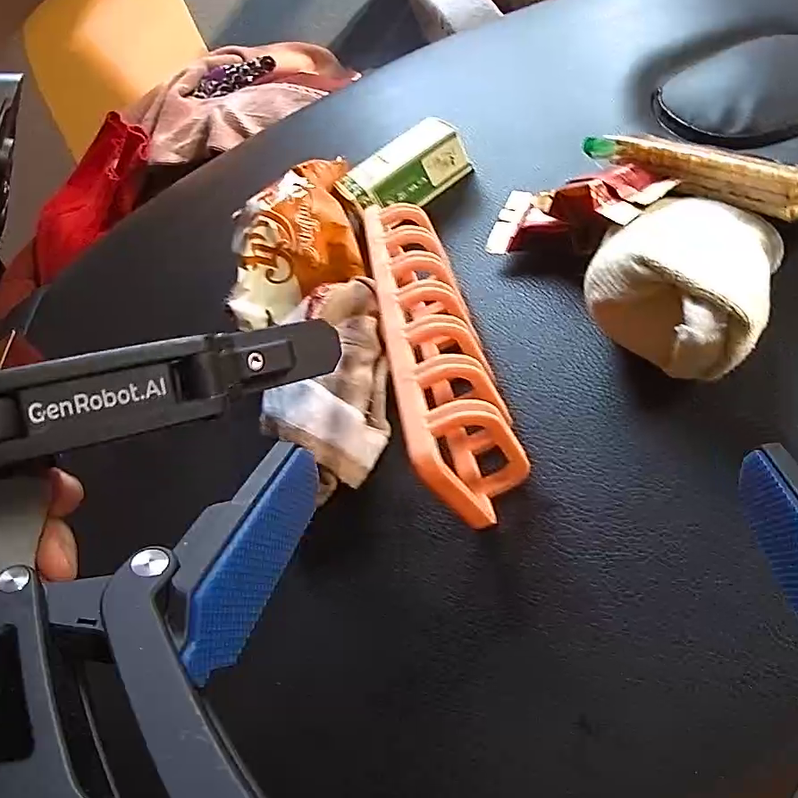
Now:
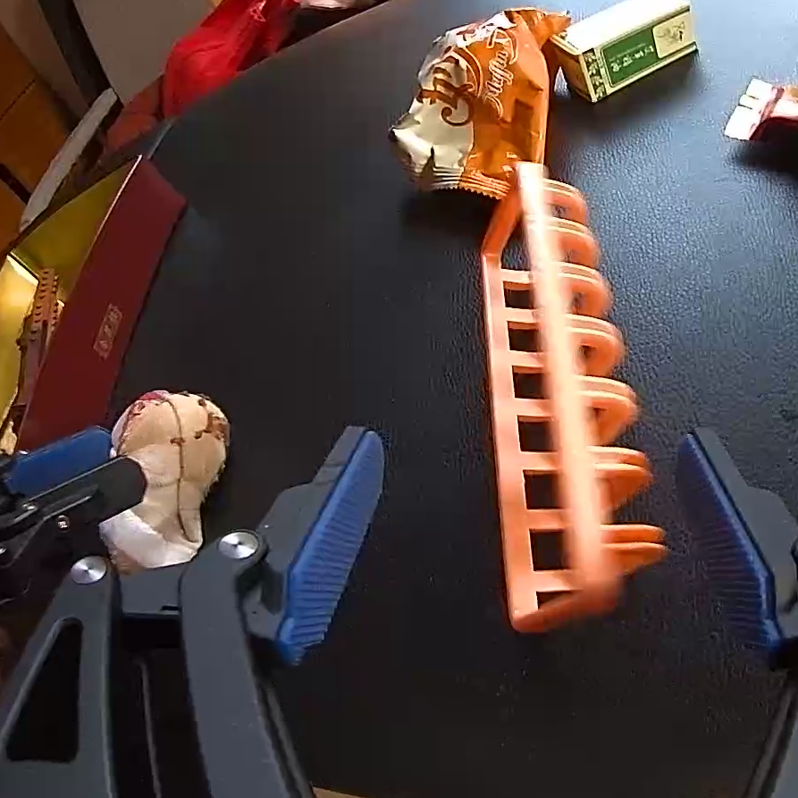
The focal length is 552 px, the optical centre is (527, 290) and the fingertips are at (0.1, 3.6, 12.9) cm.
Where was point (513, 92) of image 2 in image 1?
[323, 237]
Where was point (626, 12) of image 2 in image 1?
[399, 148]
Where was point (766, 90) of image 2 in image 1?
[524, 200]
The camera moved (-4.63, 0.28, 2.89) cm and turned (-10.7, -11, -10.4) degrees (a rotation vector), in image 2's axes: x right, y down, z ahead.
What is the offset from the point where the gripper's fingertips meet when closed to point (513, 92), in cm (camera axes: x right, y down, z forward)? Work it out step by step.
Same point in image 1: (323, 237)
Lens distortion: too large to triangulate
Estimated depth ≈ 23.3 cm
Right of the camera ≈ -0.6 cm
Down from the camera ≈ -8.7 cm
From the fingertips = (right, down, depth) - fingertips = (-0.6, -8.7, 23.3) - (0.1, 3.6, 12.9) = (-0.7, -12.3, 10.4) cm
Between the fingers? no
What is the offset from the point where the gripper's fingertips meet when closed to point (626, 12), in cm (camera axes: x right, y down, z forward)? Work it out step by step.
Same point in image 1: (399, 148)
Lens distortion: too large to triangulate
Estimated depth ≈ 25.4 cm
Right of the camera ≈ 5.1 cm
Down from the camera ≈ -14.3 cm
From the fingertips = (right, down, depth) - fingertips = (5.1, -14.3, 25.4) - (0.1, 3.6, 12.9) = (5.0, -17.9, 12.5) cm
Between the fingers? no
